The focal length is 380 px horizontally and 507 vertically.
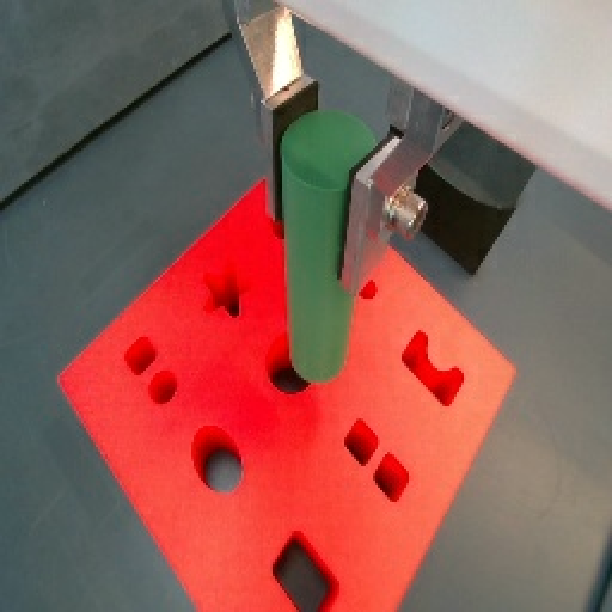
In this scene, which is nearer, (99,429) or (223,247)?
(99,429)

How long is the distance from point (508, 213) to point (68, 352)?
0.371 metres

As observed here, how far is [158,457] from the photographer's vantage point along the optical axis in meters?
0.234

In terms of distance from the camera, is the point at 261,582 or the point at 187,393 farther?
the point at 187,393

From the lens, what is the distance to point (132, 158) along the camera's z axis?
39.2cm

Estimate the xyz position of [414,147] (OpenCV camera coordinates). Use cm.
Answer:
(3.4, -3.6, 11.1)

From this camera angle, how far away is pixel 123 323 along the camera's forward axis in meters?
0.265

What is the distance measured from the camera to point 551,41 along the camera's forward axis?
58 mm

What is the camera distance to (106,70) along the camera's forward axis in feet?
1.289

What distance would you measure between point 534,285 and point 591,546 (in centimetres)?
17.3

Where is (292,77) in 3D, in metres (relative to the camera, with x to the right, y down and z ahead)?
(-0.002, -0.060, 0.129)

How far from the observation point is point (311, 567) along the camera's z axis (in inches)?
10.00

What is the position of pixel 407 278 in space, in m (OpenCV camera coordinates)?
(0.085, -0.018, 0.293)

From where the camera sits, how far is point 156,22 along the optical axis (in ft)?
1.367

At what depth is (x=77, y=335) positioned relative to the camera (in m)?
0.314

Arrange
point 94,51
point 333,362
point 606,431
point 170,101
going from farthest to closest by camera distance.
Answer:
point 170,101, point 94,51, point 606,431, point 333,362

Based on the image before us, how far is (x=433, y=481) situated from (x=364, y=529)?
51 millimetres

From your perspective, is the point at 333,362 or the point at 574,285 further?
the point at 574,285

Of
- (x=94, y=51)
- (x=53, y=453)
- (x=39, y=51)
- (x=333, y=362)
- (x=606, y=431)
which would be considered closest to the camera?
(x=333, y=362)

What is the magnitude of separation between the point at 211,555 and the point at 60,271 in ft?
0.802

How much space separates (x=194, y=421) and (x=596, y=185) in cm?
22.7

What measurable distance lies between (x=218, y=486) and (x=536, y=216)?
37.7 cm

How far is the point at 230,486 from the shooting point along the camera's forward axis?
0.276m
